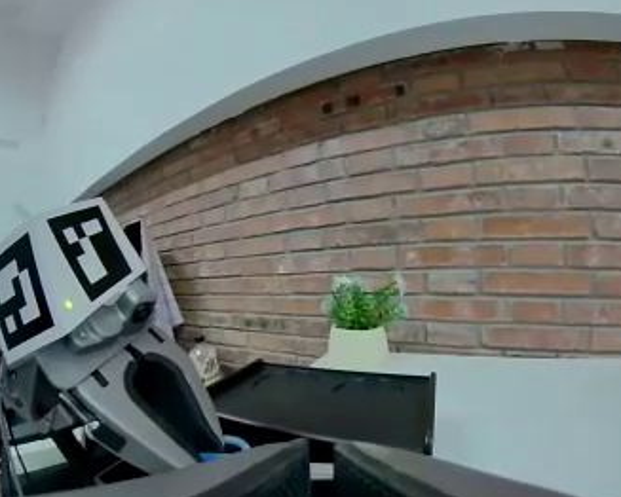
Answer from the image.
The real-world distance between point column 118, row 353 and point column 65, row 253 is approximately eight centimetres.
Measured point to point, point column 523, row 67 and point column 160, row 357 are eighty-six centimetres apart.
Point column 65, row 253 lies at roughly thirteen centimetres from the camera.
